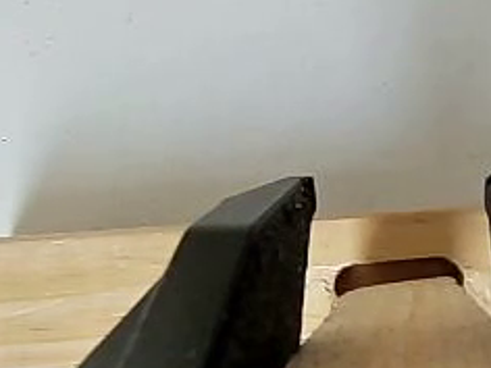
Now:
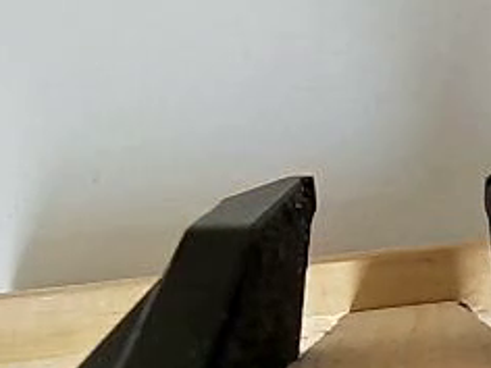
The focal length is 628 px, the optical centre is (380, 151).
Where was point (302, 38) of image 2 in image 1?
out of view
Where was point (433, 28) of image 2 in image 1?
out of view
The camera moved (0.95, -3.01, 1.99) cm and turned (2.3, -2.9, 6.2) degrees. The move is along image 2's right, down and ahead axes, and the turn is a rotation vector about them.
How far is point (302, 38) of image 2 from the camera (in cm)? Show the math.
Match in image 1: out of view, so can't triangulate
Estimated depth ≈ 17.3 cm
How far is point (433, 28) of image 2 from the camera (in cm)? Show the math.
Match in image 1: out of view, so can't triangulate
Estimated depth ≈ 16.7 cm
